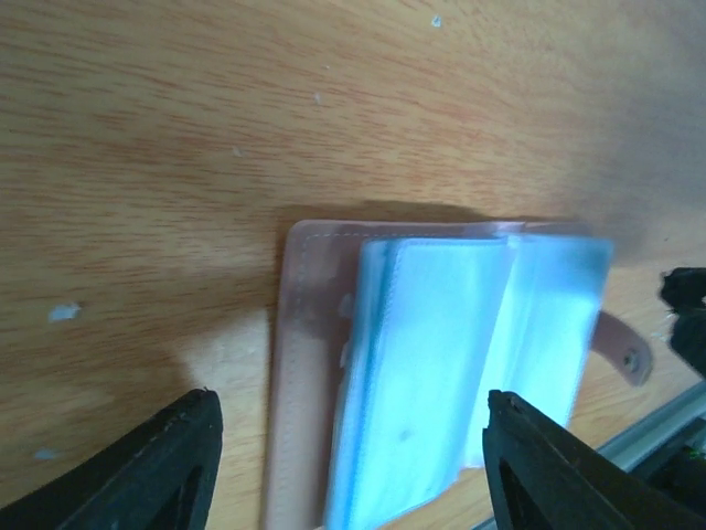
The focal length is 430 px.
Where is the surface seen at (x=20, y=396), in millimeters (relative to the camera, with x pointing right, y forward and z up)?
(-62, 80, -25)

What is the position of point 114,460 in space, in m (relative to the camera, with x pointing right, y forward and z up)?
(-0.035, 0.064, -0.030)

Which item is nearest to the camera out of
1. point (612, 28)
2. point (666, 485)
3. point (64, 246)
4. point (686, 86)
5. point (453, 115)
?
point (64, 246)

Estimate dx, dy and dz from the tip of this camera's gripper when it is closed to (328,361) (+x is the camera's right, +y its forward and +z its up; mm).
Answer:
(-7, 26, 6)

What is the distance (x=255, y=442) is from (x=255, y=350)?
0.089 feet

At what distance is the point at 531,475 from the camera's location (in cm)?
7.7

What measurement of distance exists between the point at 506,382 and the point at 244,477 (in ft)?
0.34

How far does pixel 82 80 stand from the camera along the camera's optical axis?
0.07 m

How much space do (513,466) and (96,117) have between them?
102mm

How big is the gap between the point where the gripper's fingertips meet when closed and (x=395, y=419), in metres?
0.04

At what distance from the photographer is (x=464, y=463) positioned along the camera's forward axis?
16.5 cm

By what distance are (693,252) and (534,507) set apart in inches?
12.45

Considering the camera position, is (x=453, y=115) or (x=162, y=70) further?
(x=453, y=115)

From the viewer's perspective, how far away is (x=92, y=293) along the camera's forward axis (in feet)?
0.27

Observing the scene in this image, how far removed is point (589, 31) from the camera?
0.16 metres

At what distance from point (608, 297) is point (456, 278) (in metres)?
0.16

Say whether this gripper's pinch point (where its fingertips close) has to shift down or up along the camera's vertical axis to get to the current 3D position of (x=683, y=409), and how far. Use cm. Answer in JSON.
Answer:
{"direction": "down", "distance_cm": 10.7}

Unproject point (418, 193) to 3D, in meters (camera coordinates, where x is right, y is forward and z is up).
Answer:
(0.021, 0.128, 0.020)

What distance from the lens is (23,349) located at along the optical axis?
7.8cm

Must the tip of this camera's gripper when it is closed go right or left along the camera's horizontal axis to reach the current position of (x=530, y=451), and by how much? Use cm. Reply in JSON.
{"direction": "right", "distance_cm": 3.2}

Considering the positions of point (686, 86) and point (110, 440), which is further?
point (686, 86)

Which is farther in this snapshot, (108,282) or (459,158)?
(459,158)

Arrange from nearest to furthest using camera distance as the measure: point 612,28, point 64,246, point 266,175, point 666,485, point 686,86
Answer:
1. point 64,246
2. point 266,175
3. point 612,28
4. point 686,86
5. point 666,485

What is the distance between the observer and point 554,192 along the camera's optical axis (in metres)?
0.17

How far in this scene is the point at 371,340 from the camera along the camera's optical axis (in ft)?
0.37

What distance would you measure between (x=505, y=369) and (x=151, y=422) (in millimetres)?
132

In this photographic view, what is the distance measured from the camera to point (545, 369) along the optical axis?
0.18 m
